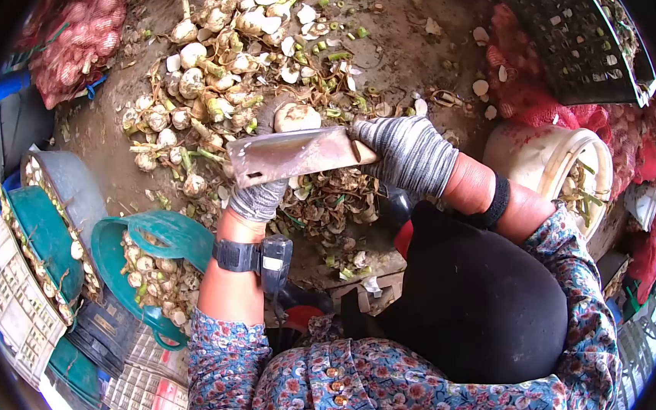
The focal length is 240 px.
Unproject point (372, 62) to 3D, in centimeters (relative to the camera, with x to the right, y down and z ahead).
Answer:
(8.3, -27.1, 38.2)

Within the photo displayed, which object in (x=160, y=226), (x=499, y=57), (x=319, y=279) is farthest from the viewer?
(x=319, y=279)

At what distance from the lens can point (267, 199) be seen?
0.252 meters

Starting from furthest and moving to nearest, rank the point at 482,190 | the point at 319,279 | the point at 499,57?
the point at 319,279 → the point at 499,57 → the point at 482,190

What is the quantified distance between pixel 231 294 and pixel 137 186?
0.512 meters

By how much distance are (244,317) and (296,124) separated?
23.9cm

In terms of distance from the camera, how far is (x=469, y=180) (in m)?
0.231

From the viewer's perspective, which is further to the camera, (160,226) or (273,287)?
(160,226)

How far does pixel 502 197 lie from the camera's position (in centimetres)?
21.7

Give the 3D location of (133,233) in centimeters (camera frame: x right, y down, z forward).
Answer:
(-35.4, 4.9, 31.7)

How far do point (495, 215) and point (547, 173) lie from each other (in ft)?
0.522

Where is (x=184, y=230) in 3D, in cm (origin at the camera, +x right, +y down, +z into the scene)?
(-32.4, 5.5, 45.8)

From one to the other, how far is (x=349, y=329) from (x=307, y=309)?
12.40 inches

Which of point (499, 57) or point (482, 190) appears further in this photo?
point (499, 57)

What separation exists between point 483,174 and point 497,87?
30.3 centimetres

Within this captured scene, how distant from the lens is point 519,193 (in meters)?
0.214

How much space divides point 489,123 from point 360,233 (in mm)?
415

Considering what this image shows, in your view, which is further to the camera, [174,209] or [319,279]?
[319,279]

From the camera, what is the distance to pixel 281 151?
0.754 ft

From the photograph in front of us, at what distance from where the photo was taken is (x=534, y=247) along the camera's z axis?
0.196m

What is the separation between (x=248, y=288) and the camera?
0.893 ft

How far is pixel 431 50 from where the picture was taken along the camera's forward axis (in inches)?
14.24

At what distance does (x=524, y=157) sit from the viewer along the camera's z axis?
1.021 feet
